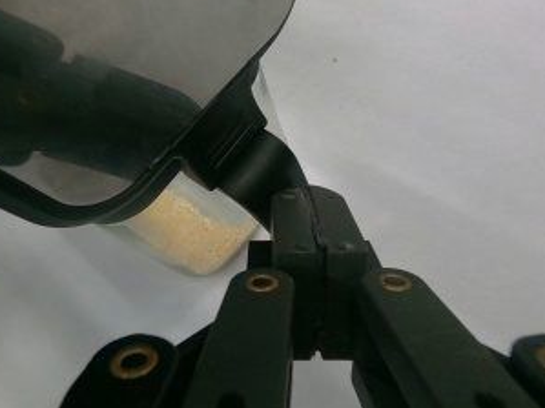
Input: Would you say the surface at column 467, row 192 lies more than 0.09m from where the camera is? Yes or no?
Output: Yes
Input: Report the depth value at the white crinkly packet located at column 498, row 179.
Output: Not visible
